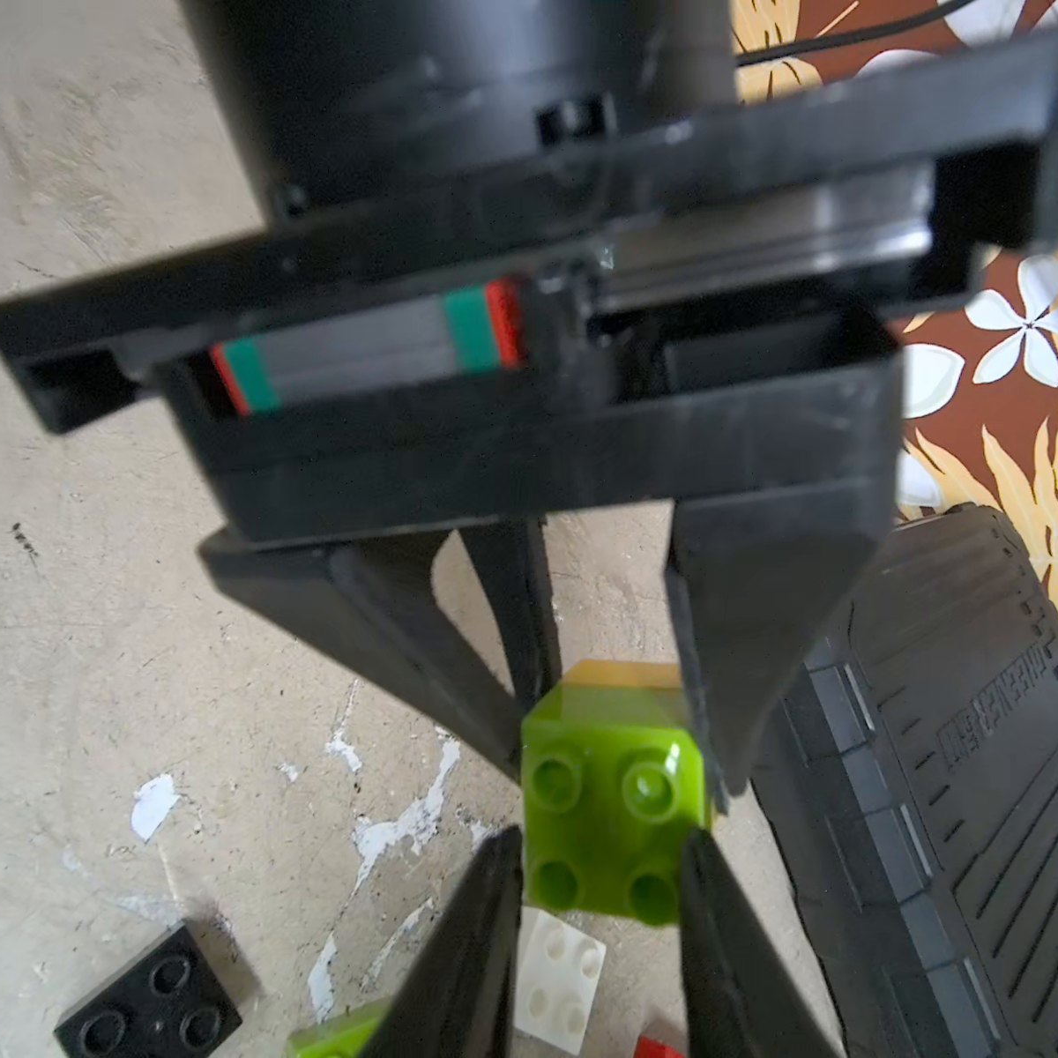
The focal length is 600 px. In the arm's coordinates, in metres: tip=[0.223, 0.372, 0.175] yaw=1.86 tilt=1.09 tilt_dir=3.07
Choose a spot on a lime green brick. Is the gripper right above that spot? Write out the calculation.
Lime green brick: at (614, 769)
Going straight down, the gripper lands at: (583, 866)
Gap right in the image: about 0.000 m
Gap up in the image: about 0.014 m
Image right, in the arm's axes = (cos(yaw), sin(yaw)) = (cos(1.86), sin(1.86)) = (-0.285, 0.958)
Image up, in the arm's axes = (-sin(yaw), cos(yaw)) = (-0.958, -0.285)
Move = gap right * image right + gap up * image up = 0.000 * (-0.285, 0.958) + 0.014 * (-0.958, -0.285) = (-0.013, -0.004) m
New position = tip + move = (0.223, 0.372) + (-0.013, -0.004) = (0.210, 0.368) m
Length of the move = sqrt((-0.013)^2 + (-0.004)^2) = 0.014 m
Lined up (within 0.02 m)? 0.014 < 0.02, so yes
